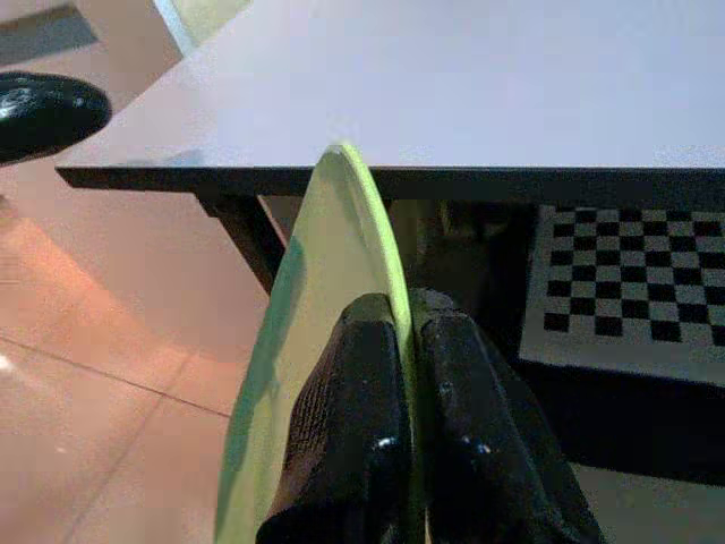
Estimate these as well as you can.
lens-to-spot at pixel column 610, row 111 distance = 171 mm
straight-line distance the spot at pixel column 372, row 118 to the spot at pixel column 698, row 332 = 438 mm
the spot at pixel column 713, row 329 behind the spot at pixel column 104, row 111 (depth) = 266 mm
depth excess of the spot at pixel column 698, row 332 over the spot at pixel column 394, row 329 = 384 mm
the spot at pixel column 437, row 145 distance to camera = 185 mm
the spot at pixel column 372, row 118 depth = 212 mm
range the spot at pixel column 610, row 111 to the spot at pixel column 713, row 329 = 404 mm
